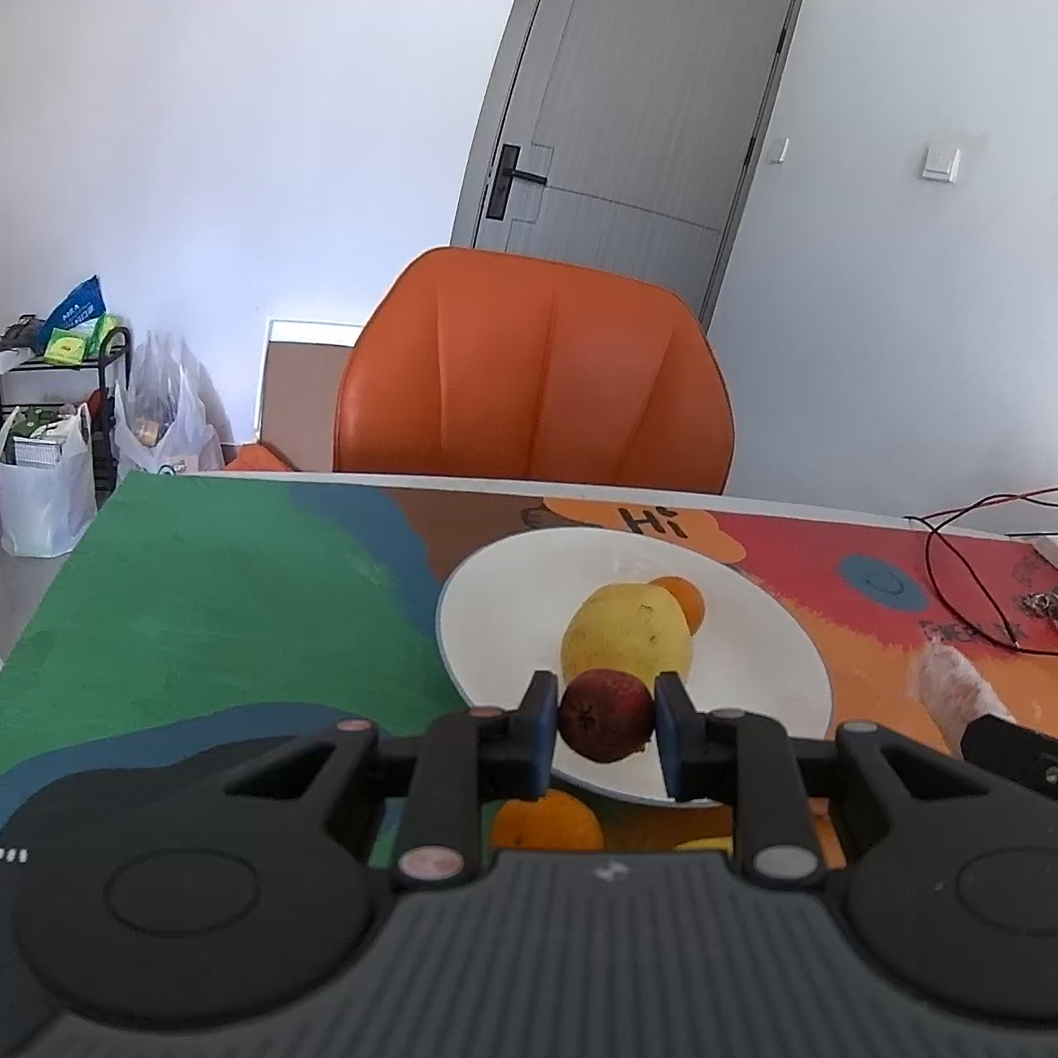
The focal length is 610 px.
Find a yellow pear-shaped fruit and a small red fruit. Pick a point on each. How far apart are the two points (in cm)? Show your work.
Yellow pear-shaped fruit: pixel (631, 630), depth ~ 26.0 cm
Small red fruit: pixel (605, 714), depth ~ 13.1 cm
Difference in the image plane ~ 1.1 cm
Depth difference = 26.0 - 13.1 = 12.9 cm
Distance = sqrt(difference in the image plane**2 + depth difference**2) = sqrt(1.1**2 + 12.9**2) = 12.9 cm
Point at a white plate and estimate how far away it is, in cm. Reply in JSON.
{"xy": [509, 604], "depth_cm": 31.9}
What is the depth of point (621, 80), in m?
1.41
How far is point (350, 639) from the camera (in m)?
0.29
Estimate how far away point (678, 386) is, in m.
0.72
